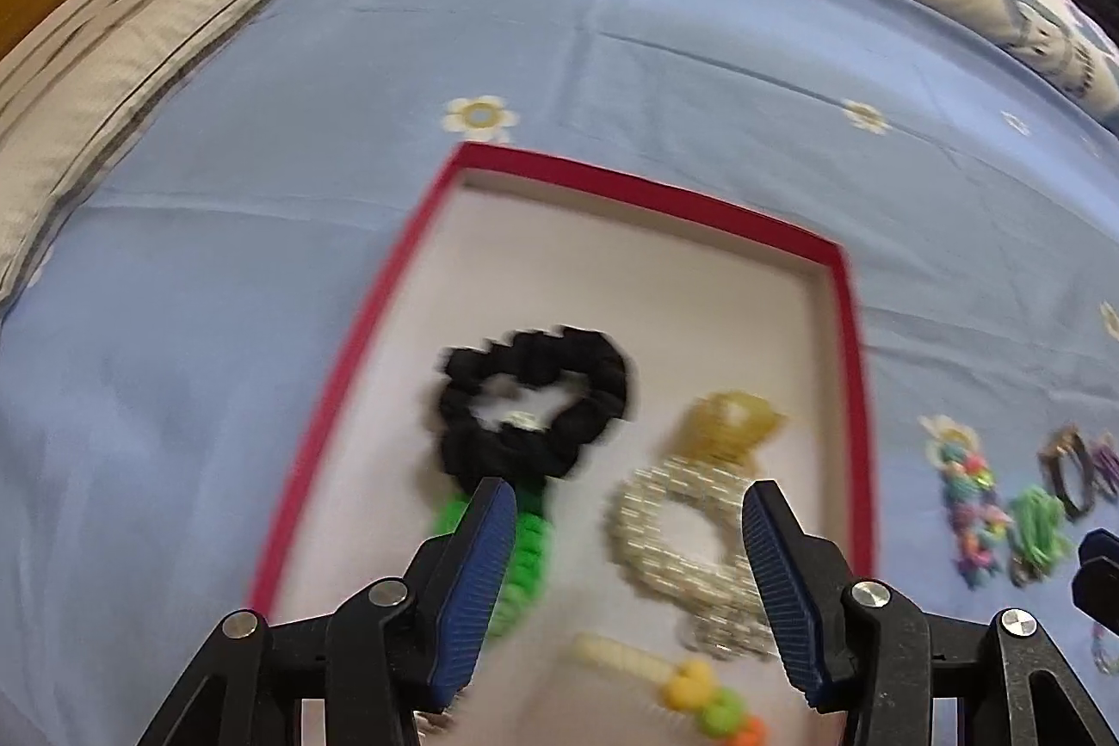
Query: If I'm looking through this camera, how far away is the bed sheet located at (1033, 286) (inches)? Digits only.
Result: 13.5
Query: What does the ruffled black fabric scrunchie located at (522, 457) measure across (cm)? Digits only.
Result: 6.9
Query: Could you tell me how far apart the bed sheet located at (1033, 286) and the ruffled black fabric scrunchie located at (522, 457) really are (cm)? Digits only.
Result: 41.8
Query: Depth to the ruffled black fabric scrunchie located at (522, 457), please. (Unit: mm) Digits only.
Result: 173
